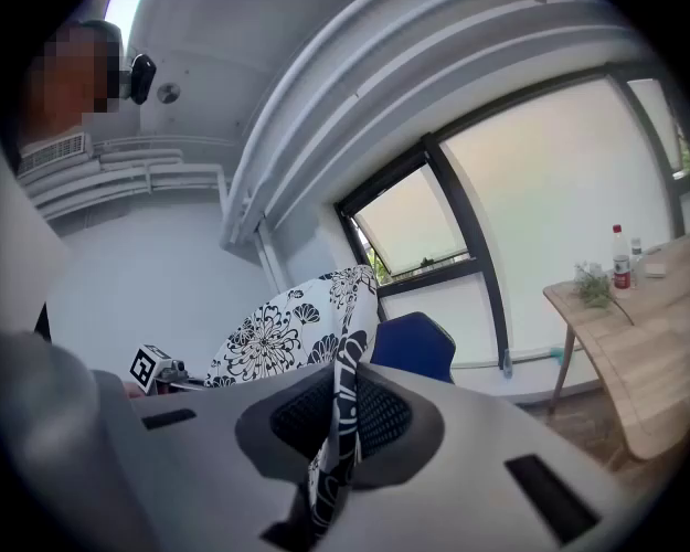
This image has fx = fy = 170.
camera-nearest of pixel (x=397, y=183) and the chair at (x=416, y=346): chair at (x=416, y=346)
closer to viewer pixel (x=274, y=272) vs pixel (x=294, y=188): pixel (x=294, y=188)
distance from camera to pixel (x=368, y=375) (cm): 8.8
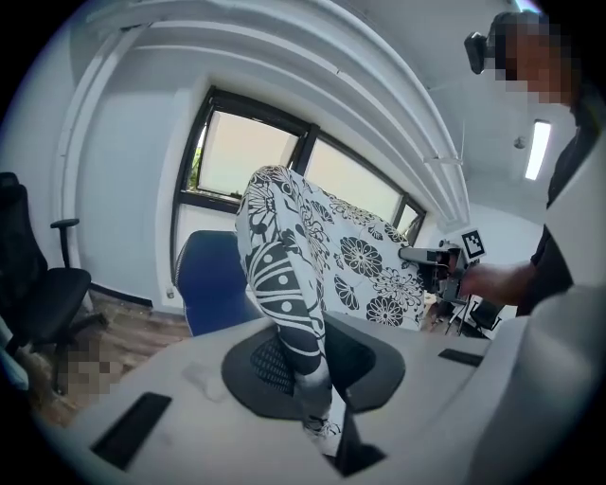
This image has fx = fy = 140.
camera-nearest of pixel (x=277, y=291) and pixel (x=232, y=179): pixel (x=277, y=291)
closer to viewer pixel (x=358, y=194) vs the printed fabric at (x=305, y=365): printed fabric at (x=305, y=365)
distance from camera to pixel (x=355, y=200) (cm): 141.5
